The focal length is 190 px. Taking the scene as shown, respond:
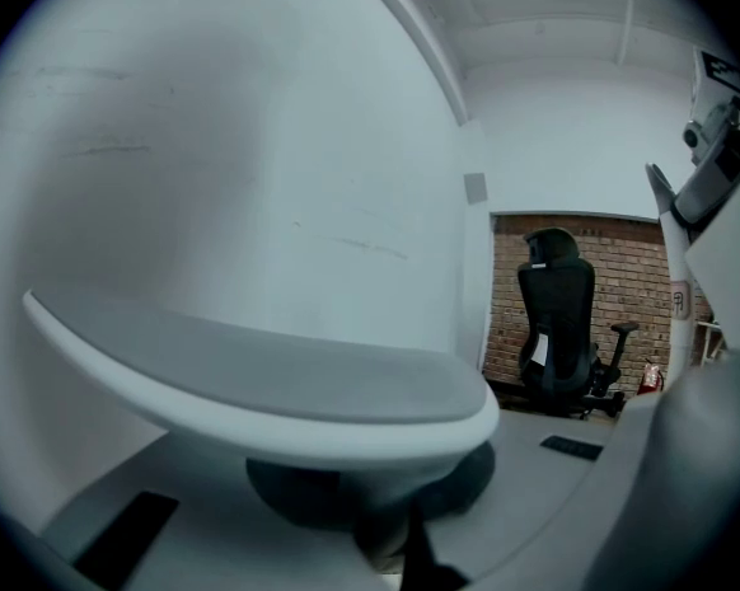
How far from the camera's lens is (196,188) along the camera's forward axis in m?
0.148

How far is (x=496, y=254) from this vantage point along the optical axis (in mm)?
1359

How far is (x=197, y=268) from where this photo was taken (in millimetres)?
164

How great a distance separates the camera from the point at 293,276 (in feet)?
0.875

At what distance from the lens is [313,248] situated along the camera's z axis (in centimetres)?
29.0

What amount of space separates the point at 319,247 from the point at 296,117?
22.0cm

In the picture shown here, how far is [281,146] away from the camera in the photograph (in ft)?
0.718

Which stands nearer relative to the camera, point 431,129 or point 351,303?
point 351,303

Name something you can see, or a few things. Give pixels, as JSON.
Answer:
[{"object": "broad handle", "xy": [274, 375]}]

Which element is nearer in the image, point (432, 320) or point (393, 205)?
point (393, 205)

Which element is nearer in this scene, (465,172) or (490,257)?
(465,172)

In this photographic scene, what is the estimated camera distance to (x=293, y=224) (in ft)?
0.841

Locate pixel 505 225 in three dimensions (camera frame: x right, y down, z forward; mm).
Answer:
(1078, -550, 1296)

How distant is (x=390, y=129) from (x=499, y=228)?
1328mm

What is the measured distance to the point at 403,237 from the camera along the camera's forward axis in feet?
1.713

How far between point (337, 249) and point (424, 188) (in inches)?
19.14

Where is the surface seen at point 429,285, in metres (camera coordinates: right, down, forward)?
(0.225, -0.038, 0.713)

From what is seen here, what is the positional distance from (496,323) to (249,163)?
1723 mm
